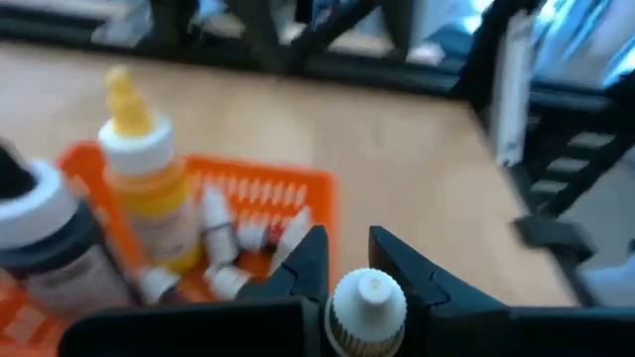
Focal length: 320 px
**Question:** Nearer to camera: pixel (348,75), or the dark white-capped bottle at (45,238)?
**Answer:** dark white-capped bottle at (45,238)

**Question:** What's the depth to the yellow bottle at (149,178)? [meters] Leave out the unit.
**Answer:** 0.137

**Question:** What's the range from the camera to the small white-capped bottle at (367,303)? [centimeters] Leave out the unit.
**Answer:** 5.7

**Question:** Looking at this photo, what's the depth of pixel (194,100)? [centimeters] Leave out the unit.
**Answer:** 33.1

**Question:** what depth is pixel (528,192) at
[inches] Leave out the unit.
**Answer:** 11.5

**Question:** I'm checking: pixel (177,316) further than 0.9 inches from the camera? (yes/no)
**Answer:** yes

